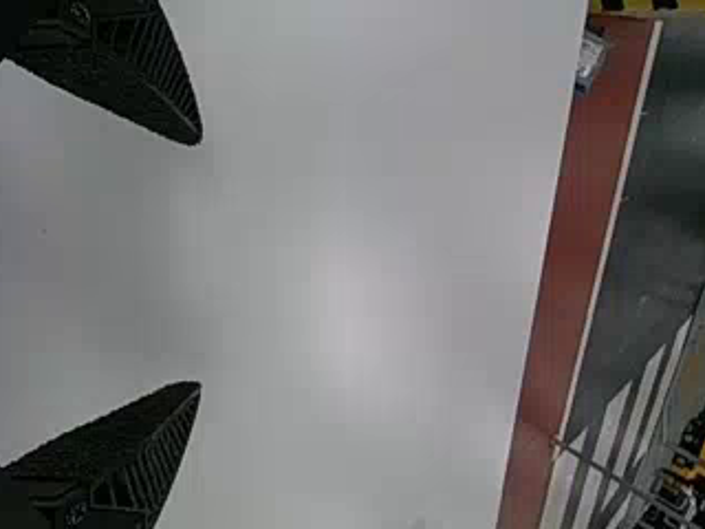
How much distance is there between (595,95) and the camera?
7.087 ft

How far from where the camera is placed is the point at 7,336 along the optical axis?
0.226 m

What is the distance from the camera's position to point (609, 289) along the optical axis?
10.204 feet

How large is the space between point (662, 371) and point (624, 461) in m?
1.173

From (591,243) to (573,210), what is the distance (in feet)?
1.376

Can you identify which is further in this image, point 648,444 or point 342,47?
point 648,444

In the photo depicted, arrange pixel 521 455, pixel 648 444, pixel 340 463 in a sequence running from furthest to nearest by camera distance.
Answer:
pixel 648 444 → pixel 521 455 → pixel 340 463

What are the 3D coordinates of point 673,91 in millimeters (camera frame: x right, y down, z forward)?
(1983, -1073, 2775)

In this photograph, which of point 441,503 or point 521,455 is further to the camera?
point 521,455

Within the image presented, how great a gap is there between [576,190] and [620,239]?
35.12 inches

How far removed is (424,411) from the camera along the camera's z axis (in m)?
0.481

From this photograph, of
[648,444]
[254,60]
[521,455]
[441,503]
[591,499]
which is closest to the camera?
[254,60]

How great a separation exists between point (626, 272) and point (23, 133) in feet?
12.107

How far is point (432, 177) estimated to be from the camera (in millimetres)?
373

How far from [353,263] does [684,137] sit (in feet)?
12.477

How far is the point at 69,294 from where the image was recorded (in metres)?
0.236

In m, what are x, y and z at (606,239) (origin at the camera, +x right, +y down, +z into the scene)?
(1.552, -0.155, 2.786)

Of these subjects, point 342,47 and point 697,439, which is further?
point 697,439

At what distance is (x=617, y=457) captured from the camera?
5045 millimetres

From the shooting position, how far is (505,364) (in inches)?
22.15

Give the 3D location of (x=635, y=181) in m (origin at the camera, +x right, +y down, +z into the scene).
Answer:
(1.756, -0.513, 2.812)

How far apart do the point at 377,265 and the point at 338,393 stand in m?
0.109

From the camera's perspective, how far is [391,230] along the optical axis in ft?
1.188
